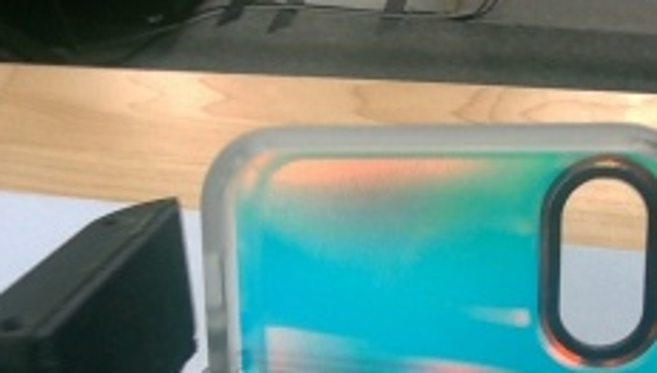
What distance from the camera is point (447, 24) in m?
1.50

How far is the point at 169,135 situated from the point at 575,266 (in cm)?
19.8

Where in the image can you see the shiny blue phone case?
(453, 371)

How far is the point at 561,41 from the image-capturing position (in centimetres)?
138.9

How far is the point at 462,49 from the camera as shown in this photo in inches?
56.12

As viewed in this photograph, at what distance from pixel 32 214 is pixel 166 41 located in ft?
4.73

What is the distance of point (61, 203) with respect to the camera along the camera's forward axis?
25.3 centimetres

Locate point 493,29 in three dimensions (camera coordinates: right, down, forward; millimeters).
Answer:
(392, -368, 1455)

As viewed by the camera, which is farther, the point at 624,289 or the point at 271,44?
the point at 271,44

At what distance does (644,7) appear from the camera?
4.663 feet

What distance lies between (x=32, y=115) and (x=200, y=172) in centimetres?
10.8

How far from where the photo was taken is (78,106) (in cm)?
33.3

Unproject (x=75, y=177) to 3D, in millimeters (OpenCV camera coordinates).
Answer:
(-113, -3, 296)

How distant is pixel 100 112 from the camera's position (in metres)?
0.33

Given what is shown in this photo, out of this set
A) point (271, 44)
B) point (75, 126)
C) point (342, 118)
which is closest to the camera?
point (342, 118)

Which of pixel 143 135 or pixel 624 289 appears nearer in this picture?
pixel 624 289

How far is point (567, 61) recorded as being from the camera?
134.3cm

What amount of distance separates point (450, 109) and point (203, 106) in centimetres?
12.0
